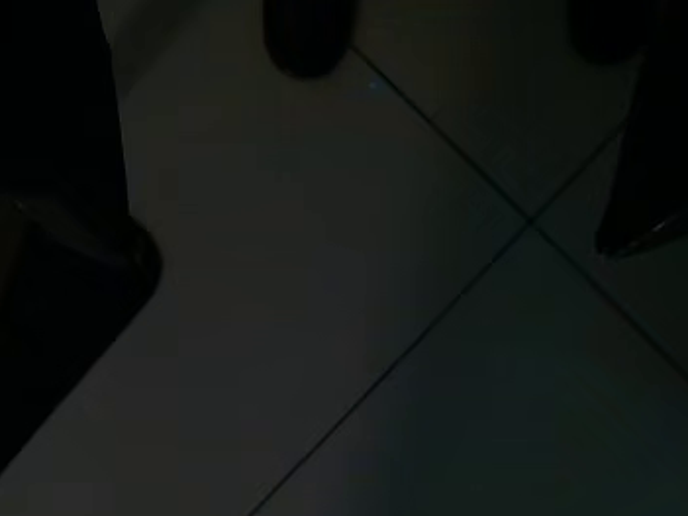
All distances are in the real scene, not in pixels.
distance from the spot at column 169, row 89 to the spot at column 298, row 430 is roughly 0.312 m
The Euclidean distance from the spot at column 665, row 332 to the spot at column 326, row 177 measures 0.327 m.
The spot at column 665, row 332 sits 0.690 m from the camera.
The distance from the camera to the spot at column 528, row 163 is 0.658 m.
